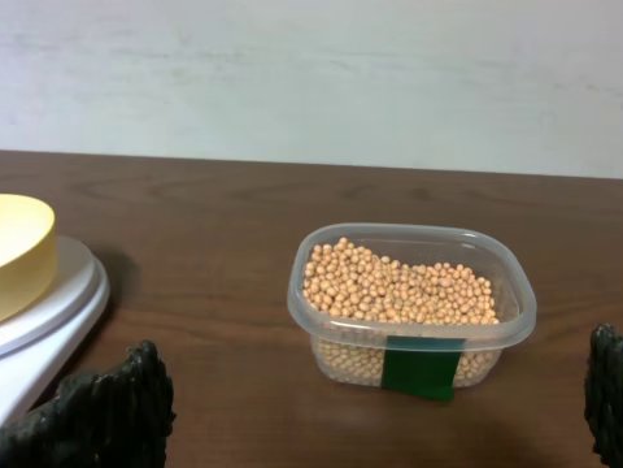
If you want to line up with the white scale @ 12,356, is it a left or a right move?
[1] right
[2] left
[2]
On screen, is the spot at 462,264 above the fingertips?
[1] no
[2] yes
[2]
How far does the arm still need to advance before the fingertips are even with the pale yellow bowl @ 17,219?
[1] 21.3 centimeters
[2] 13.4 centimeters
[1]
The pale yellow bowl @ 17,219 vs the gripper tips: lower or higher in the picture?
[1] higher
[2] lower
[1]
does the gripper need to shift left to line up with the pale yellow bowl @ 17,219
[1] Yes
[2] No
[1]
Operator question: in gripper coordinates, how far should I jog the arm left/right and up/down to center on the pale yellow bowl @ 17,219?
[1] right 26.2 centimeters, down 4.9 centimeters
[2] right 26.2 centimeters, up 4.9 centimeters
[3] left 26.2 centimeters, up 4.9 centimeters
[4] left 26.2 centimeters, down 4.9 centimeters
[4]
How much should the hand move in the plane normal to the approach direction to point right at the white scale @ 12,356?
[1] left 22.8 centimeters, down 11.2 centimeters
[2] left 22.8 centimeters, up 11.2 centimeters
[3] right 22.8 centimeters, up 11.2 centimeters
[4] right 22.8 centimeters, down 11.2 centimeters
[1]
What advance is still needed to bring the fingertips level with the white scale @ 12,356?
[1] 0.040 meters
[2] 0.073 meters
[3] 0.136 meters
[3]
